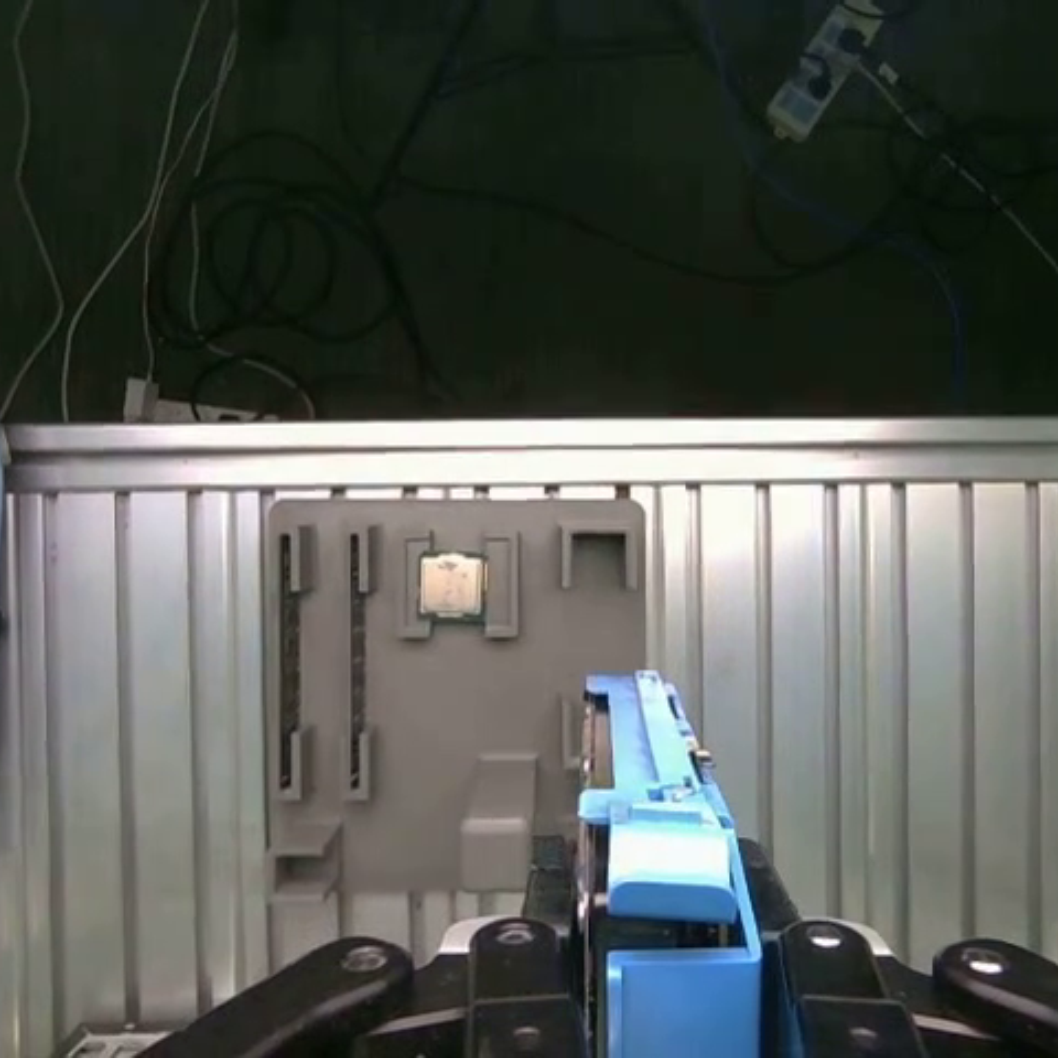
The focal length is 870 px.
(1) If the disk seen at 646,827 and the square chip seen at 448,587 were towed in a line straight toward the camera, would the square chip seen at 448,587 be in front?
Solution: no
(2) If a robot told to pick up whichever of the disk seen at 646,827 or the square chip seen at 448,587 is on the right grabbed the wrong one, which did it grab?
Solution: the square chip
(3) In the picture, if the square chip seen at 448,587 slid a little to the left, would the sideways gap between the square chip seen at 448,587 and the disk seen at 646,827 widen?
Solution: yes
